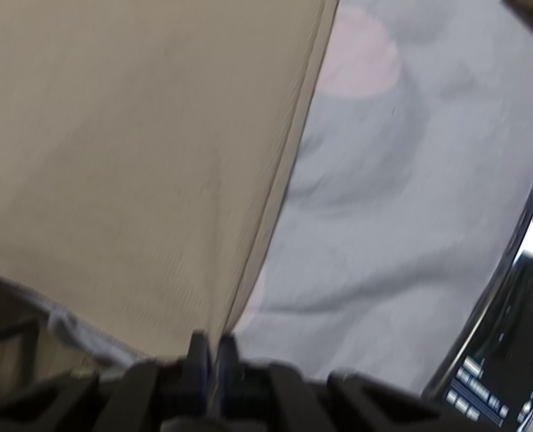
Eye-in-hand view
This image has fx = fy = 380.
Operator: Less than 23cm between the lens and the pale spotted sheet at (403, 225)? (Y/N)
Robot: Y.
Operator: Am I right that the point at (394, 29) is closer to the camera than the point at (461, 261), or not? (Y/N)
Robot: N.
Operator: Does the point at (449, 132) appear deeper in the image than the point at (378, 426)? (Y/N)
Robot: Y.
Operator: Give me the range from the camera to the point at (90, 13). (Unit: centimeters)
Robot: Close to 16.7cm.
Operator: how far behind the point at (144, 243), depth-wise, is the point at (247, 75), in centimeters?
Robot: The gap is 2.3cm.
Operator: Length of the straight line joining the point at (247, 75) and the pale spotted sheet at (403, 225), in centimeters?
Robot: Close to 9.3cm.
